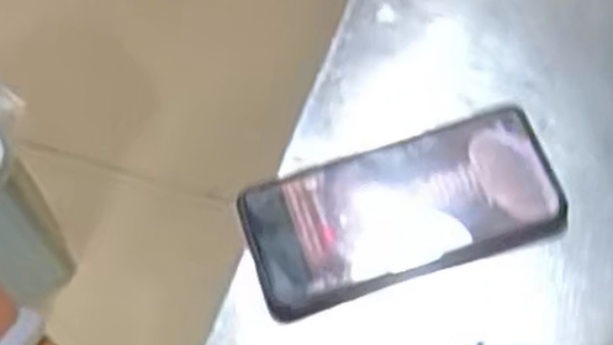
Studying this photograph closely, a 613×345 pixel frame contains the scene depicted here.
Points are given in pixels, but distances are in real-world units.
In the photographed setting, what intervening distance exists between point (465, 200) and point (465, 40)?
10.9cm

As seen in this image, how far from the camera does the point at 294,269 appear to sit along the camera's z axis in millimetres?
484

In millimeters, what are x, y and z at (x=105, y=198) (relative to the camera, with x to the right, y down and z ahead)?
(-290, 40, 1457)

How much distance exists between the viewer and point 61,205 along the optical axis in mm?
1463

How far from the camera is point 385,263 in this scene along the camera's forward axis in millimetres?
485

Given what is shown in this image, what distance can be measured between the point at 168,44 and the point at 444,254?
4.460 ft

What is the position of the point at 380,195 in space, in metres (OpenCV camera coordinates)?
(0.039, 0.012, 0.501)

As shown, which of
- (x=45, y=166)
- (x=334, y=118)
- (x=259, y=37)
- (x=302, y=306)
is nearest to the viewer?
(x=302, y=306)

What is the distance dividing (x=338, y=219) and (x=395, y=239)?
31 millimetres

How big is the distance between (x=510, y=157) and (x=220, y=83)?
50.95 inches

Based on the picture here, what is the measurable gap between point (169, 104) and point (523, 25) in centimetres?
126.9

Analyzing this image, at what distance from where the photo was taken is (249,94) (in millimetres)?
1753

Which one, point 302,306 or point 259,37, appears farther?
point 259,37

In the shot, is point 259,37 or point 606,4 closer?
point 606,4

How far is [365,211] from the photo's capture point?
0.497 metres

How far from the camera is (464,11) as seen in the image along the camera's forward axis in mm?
568

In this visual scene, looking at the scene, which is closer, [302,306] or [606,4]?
[302,306]

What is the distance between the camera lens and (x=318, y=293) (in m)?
0.480

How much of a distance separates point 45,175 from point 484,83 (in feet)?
3.437

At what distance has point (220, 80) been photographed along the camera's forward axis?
175.9 centimetres

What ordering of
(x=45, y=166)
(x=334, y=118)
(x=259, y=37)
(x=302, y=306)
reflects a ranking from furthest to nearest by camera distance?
(x=259, y=37), (x=45, y=166), (x=334, y=118), (x=302, y=306)

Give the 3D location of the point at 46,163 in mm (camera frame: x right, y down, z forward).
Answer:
(-377, -11, 1481)

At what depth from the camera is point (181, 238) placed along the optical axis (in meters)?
1.431
